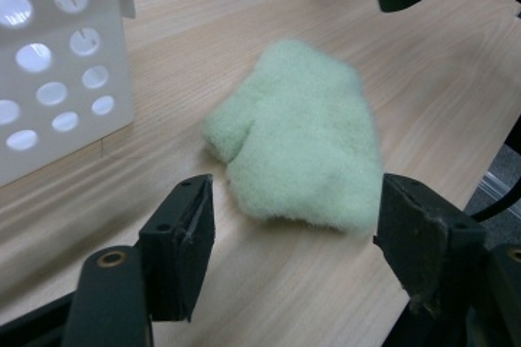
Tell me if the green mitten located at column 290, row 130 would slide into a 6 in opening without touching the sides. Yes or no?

yes

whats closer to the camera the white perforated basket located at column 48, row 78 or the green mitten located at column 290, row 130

the white perforated basket

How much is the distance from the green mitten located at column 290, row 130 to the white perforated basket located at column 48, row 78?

0.091 m

